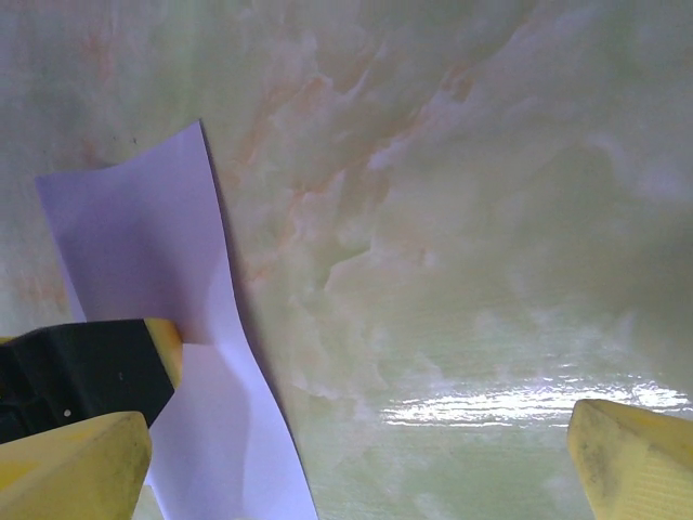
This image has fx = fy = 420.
Question: in the picture how much farther away the surface at 489,492 is than the surface at 16,450
Use centimeters.
Answer: 7

Question: For the surface at 611,389 and the surface at 444,342, which is farther from the camera?
Answer: surface at 444,342

Question: Compute the depth difference, the surface at 337,362 minus the surface at 552,31. Use centimeters.
Answer: 6

Question: I'd like the distance from the camera to the surface at 210,494. Use centimeters.
Answer: 24

